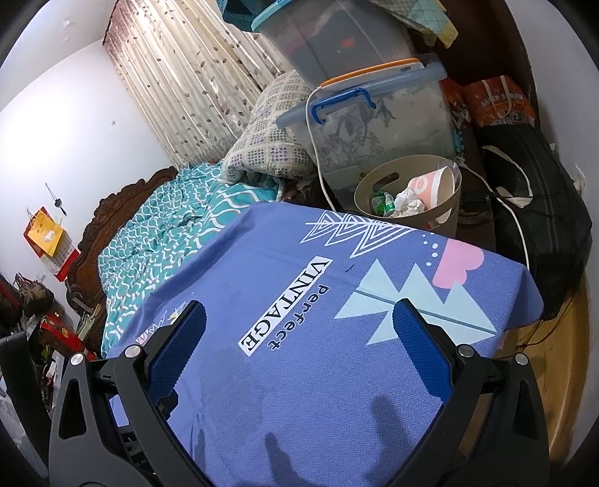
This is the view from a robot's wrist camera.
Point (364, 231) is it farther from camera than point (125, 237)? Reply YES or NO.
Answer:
NO.
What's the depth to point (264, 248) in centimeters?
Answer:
46.1 cm.
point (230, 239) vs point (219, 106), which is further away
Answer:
Point (219, 106).
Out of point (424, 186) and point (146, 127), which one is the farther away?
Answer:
Point (146, 127).
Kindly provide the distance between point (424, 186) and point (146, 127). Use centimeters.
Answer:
271.7 cm.
